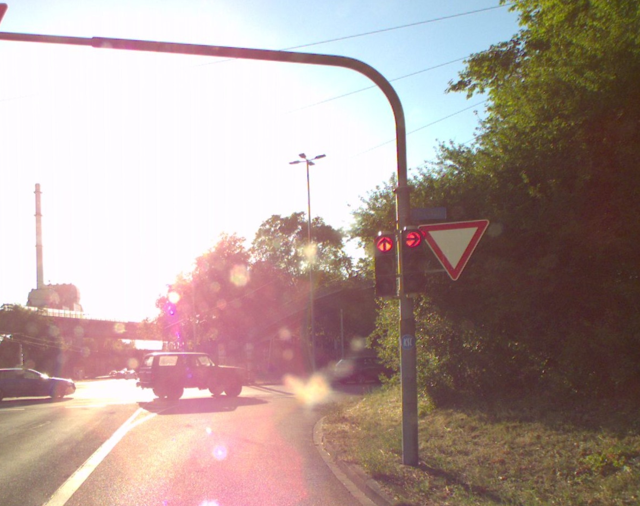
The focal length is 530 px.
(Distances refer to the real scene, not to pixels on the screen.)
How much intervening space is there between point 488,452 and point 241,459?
339 cm

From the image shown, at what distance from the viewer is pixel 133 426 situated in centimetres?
1150

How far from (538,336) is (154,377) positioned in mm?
14931

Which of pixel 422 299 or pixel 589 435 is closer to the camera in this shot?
pixel 589 435

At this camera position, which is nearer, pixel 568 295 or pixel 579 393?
pixel 579 393

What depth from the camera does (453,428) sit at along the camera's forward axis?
9.11 meters

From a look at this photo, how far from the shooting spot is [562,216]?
8727 mm

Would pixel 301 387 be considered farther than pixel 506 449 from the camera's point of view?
Yes

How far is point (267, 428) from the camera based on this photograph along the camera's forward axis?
38.4 feet

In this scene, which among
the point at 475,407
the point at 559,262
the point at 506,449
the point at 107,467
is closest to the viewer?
the point at 107,467

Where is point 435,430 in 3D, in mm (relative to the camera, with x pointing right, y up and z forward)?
(1870, -2931, 9185)

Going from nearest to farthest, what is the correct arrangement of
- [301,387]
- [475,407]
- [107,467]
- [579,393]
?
[107,467]
[579,393]
[475,407]
[301,387]

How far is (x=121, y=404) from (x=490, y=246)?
47.0 feet

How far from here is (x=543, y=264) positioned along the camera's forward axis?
868cm

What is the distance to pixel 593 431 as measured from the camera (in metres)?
7.20

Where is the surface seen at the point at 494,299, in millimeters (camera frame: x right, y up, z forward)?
(2640, -802, 9428)

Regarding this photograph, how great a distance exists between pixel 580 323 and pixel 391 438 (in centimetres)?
329

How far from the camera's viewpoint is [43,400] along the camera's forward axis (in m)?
20.0

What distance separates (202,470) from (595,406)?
17.5 feet

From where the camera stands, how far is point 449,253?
757cm

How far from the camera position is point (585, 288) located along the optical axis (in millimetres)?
9121

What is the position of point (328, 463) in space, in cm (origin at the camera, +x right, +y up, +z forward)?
(13, -308, 775)

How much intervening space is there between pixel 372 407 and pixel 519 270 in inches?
233
